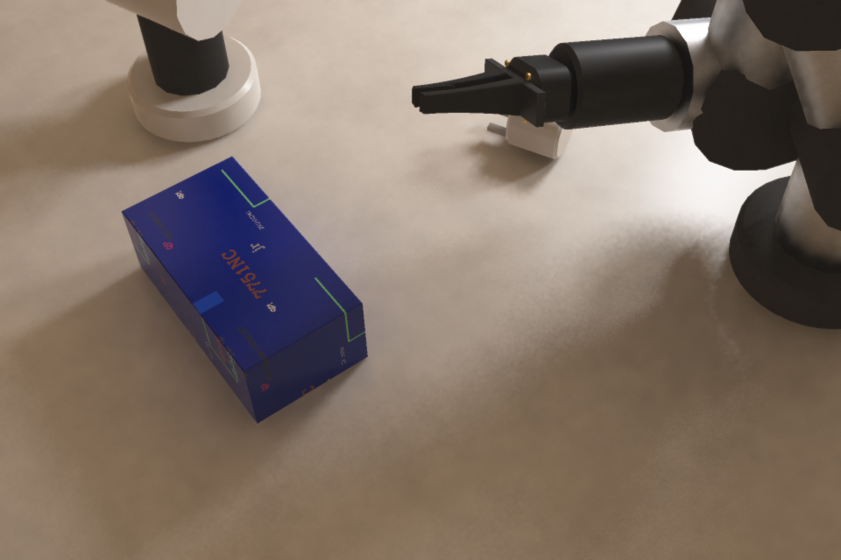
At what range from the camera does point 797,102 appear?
71.4 centimetres

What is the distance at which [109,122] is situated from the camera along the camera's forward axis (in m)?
0.931

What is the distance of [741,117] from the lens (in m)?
0.728

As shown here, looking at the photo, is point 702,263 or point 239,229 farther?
point 702,263

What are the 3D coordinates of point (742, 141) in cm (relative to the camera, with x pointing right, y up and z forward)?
(22.2, 9.6, 74.6)

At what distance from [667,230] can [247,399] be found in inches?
13.82

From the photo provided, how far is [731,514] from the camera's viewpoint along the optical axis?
697mm

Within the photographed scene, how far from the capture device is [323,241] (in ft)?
2.768

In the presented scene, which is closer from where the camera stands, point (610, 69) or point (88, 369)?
point (610, 69)

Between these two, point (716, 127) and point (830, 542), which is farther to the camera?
point (716, 127)

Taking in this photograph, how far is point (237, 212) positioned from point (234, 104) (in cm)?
15.7

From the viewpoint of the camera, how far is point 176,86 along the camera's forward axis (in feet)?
2.923

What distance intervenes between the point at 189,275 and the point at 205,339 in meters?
0.047

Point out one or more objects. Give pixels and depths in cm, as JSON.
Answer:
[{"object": "box", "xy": [248, 287], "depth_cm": 73.4}]

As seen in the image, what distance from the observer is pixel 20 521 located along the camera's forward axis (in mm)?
701

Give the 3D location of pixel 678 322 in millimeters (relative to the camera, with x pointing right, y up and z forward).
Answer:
(188, -31, 791)

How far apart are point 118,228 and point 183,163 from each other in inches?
3.25

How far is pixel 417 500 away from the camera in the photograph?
2.318ft
